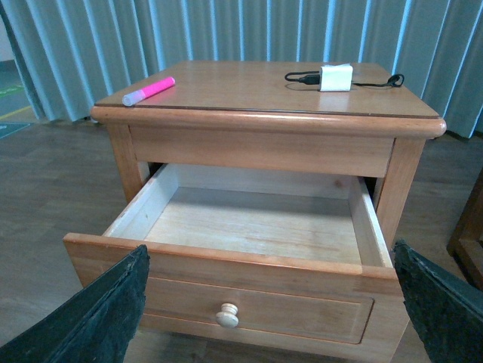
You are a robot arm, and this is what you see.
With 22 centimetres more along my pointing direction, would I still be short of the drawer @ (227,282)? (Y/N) N
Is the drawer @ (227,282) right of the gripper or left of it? left
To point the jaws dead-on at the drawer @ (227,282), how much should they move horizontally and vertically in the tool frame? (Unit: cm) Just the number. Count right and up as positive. -2.4, -17.5
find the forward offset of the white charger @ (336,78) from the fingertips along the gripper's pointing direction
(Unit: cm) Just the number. 41.1
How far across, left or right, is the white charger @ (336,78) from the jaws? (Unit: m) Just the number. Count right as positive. 0.137
